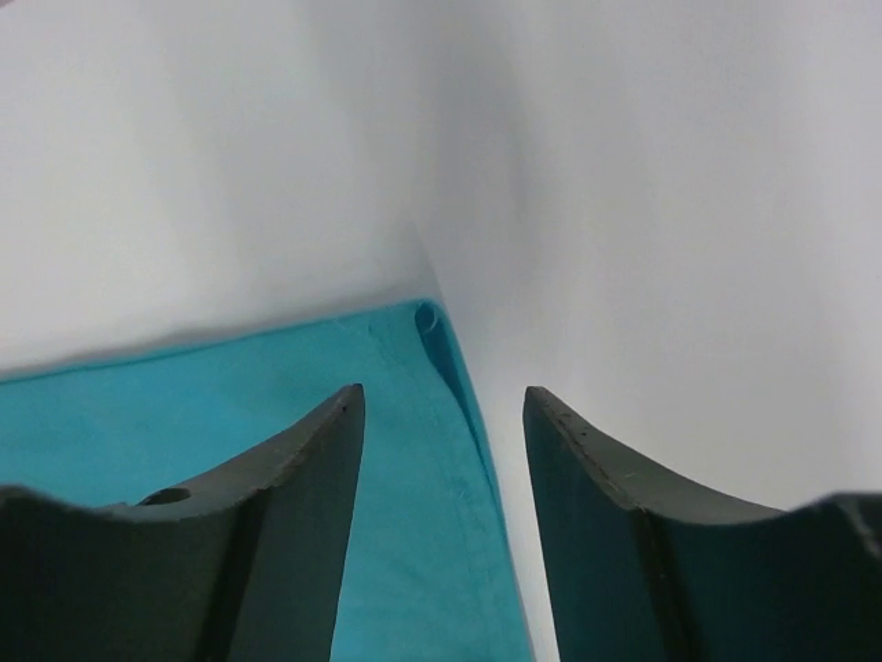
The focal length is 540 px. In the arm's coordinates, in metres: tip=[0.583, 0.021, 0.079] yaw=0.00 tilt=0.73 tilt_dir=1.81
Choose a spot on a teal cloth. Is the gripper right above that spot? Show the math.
Teal cloth: at (108, 433)
Spot straight below the gripper: (472, 357)
Gap right in the image ≈ -0.163 m
Gap up in the image ≈ -0.039 m
Image right, in the arm's axes = (cos(yaw), sin(yaw)) = (cos(0.00), sin(0.00)) = (1.000, 0.000)
Image up, in the arm's axes = (-sin(yaw), cos(yaw)) = (0.000, 1.000)
Move = gap right × image right + gap up × image up = -0.163 × (1.000, 0.000) + (-0.039) × (0.000, 1.000) = (-0.163, -0.039) m
New position = tip + move = (0.583, 0.021) + (-0.163, -0.039) = (0.420, -0.018) m
Distance to move = √((-0.163)² + (-0.039)²) = 0.168 m
Lined up (within 0.02 m)? 0.168 ≥ 0.02, so no
